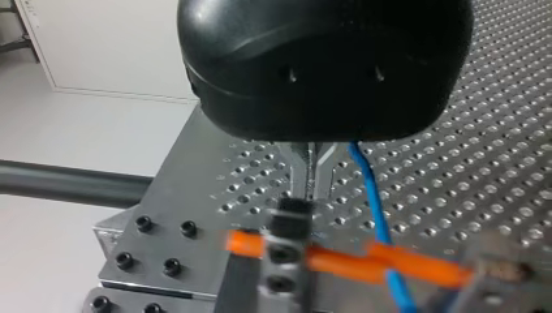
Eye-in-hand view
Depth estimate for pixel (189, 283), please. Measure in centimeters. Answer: 23.5 cm
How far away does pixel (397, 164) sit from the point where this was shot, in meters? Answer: 0.319 m
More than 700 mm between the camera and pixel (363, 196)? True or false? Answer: false
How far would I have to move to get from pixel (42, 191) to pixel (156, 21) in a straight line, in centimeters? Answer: 117.3 cm
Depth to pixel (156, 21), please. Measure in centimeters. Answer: 136.7 cm
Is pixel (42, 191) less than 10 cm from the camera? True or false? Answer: false
